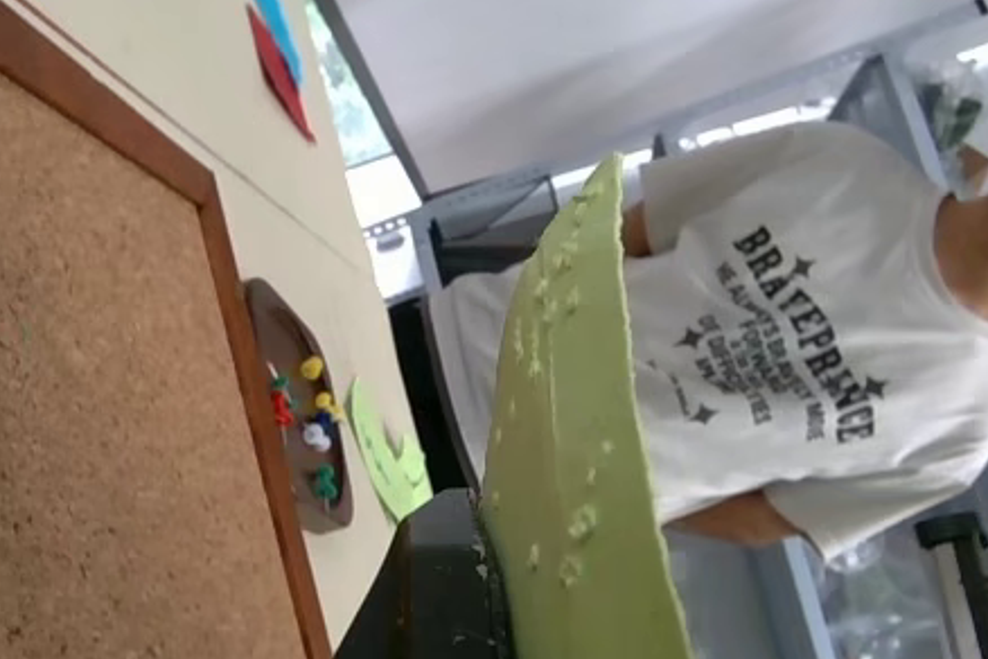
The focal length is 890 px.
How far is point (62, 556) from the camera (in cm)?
17.2
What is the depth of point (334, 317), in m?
0.481
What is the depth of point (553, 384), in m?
0.071
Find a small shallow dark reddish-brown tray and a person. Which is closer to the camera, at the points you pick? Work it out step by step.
Small shallow dark reddish-brown tray: at (292, 387), depth ≈ 35.3 cm
Person: at (804, 359), depth ≈ 90.4 cm
Comparison: 35.3 < 90.4
Closer to the camera: small shallow dark reddish-brown tray
